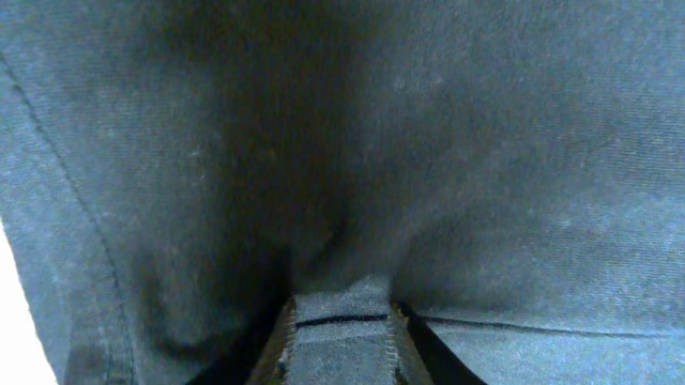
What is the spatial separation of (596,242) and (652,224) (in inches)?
0.55

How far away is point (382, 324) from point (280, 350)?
0.031 meters

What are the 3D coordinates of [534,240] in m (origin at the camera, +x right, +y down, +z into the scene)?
(0.050, 0.012, 0.090)

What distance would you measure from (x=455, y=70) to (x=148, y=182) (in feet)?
0.259

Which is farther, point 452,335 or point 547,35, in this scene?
point 452,335

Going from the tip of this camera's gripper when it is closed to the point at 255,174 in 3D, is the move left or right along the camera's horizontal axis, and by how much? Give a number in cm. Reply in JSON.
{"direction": "left", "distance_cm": 2.1}

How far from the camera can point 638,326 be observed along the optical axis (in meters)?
0.096

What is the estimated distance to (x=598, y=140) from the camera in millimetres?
82

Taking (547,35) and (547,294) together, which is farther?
(547,294)

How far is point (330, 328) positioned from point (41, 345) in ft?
0.310

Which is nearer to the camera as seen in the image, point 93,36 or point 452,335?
point 93,36

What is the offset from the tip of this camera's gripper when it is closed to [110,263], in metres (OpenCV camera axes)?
(-0.064, -0.014, 0.001)

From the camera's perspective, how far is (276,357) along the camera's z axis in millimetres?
75

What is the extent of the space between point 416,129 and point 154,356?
100 mm

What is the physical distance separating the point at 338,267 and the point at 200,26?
6.6 cm

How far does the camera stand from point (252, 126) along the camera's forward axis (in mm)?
83

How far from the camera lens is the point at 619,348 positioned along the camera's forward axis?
0.328ft

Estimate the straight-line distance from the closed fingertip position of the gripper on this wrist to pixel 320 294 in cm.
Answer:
0.8

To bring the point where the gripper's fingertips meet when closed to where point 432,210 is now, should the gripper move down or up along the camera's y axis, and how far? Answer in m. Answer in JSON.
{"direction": "up", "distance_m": 0.029}

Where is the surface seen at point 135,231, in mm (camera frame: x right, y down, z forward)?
(-55, 10, 92)

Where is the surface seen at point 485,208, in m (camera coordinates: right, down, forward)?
(0.036, 0.004, 0.088)

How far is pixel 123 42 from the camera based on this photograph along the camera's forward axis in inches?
3.02

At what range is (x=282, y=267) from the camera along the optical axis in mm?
93

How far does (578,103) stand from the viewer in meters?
0.080

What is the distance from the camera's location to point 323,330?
9.9cm
